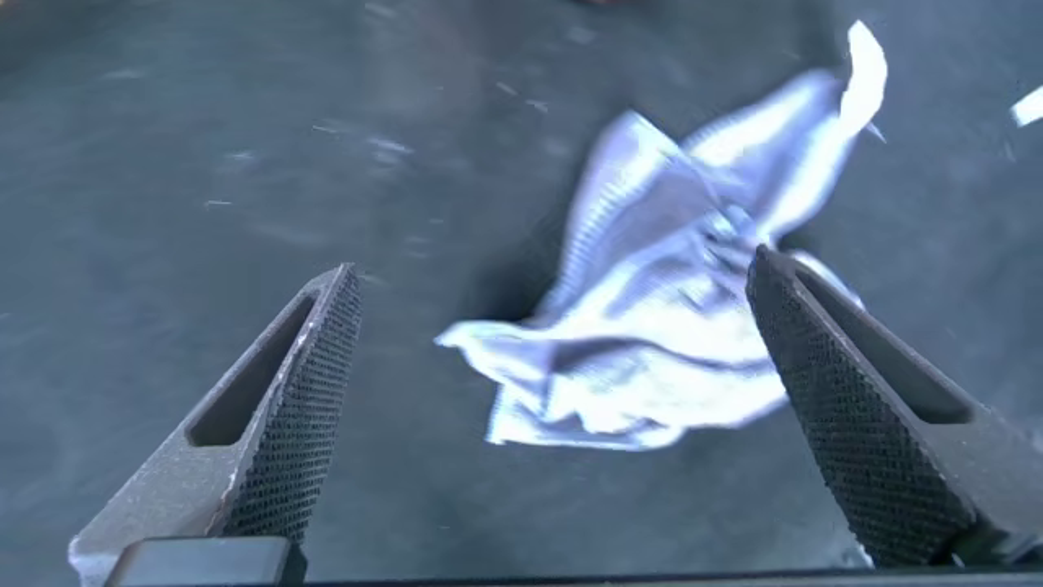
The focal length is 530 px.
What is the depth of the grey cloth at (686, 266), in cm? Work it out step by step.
Actual size ≈ 13.7 cm
Edge pixels: (627, 115), (746, 420)
Apparent size = √((746 - 627)² + (420 - 115)²) = 327 px
Depth = focal length × actual size / apparent size = 530 × 13.7 / 327 = 22.2 cm
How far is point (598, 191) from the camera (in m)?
0.211
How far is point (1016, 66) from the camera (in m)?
0.254
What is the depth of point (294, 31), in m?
0.197
